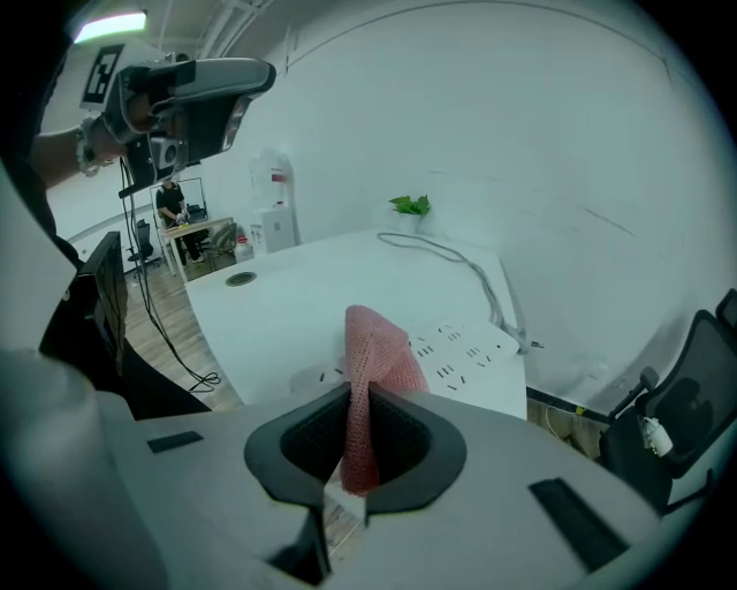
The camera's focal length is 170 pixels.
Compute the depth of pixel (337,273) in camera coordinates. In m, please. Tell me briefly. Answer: The estimated depth of pixel (337,273) from the camera is 0.36m.
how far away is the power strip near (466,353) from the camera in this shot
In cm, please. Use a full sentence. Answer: The estimated depth of the power strip near (466,353) from the camera is 15cm.
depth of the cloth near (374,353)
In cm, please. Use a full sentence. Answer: In camera coordinates, the cloth near (374,353) has a depth of 11cm.
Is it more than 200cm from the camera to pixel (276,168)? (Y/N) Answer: N.
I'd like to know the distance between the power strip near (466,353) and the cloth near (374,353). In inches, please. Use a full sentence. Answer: The vector from the power strip near (466,353) to the cloth near (374,353) has a length of 4in.
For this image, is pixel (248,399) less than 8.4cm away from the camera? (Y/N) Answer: N.
